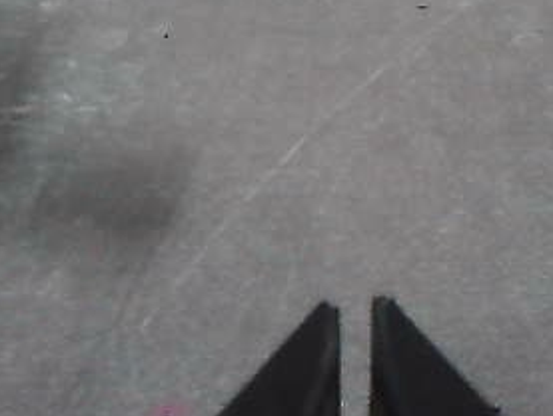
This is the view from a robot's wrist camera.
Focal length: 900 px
(1) Can you measure the spot at pixel (254, 91) to the spot at pixel (8, 71)?
A. 8.7 inches
B. 35.7 inches
C. 4.3 inches
D. 17.6 inches
Solution: C. 4.3 inches
(2) Could you check if the spot at pixel (188, 193) is closer to the camera than 7.8 inches?
A. No
B. Yes
Solution: A. No
(3) From the spot at pixel (188, 193), how far is the spot at pixel (338, 145)?
A. 1.5 inches
B. 2.5 inches
Solution: B. 2.5 inches
(4) From this vantage point, how far off is the spot at pixel (254, 91)?
A. 15.1 inches
B. 7.8 inches
Solution: A. 15.1 inches
(5) Which object lies further away from the lens, the spot at pixel (8, 71) or the spot at pixel (334, 167)?
A. the spot at pixel (334, 167)
B. the spot at pixel (8, 71)
Solution: B. the spot at pixel (8, 71)
